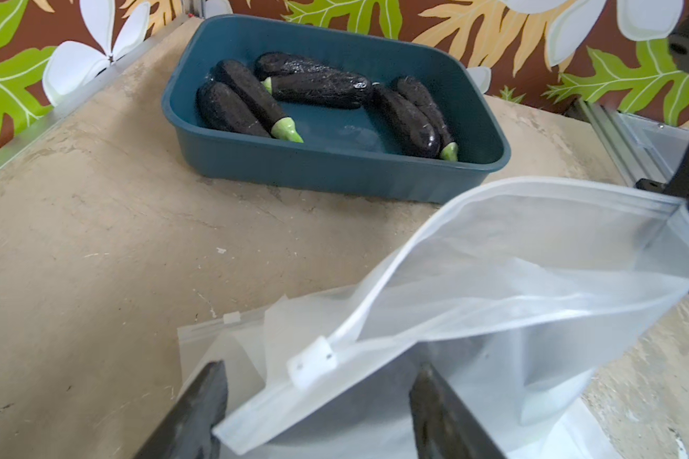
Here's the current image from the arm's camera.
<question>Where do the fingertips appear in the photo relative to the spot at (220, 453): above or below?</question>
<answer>above</answer>
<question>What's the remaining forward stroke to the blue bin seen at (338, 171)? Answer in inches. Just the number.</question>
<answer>9.8</answer>
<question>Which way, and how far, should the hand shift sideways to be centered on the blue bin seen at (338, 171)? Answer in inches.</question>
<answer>0.6 to the right</answer>
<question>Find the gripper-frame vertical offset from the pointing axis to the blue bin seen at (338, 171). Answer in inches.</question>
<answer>2.3 down</answer>
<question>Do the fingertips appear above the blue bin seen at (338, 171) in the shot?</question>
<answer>no</answer>
